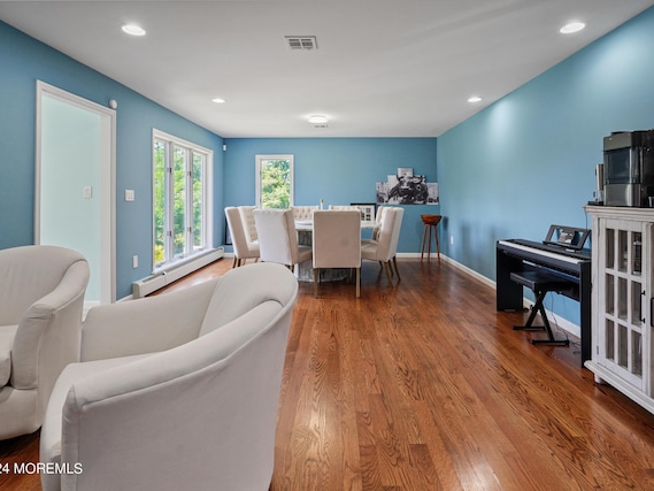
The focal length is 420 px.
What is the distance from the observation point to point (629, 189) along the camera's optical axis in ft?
7.36

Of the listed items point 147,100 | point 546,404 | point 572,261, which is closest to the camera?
point 546,404

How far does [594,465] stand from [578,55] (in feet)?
10.1

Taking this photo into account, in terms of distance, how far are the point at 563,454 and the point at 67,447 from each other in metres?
1.79

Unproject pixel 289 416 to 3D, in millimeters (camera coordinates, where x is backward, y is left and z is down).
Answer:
(-2084, 186, 843)

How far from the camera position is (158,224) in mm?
5606

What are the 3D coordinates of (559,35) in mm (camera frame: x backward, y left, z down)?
(-3032, -1686, -1527)

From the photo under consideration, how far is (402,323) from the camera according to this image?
3.70m

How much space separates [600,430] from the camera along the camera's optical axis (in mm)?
1910

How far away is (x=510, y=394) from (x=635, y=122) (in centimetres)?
196

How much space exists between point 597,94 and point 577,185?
2.24ft

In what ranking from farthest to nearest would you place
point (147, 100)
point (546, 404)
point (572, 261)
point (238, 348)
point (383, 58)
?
point (147, 100), point (383, 58), point (572, 261), point (546, 404), point (238, 348)

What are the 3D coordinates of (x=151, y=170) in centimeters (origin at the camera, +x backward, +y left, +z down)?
(-510, 210, -89)

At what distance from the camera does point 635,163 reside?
222cm

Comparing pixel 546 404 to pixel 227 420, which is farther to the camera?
pixel 546 404

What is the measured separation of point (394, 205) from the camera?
8.01 meters

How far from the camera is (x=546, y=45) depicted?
3235 millimetres

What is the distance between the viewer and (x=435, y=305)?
4326mm

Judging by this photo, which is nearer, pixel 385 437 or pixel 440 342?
pixel 385 437

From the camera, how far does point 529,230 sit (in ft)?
13.8

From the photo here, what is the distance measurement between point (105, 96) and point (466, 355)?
156 inches

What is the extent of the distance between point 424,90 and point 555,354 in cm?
302

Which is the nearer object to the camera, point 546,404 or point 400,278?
point 546,404
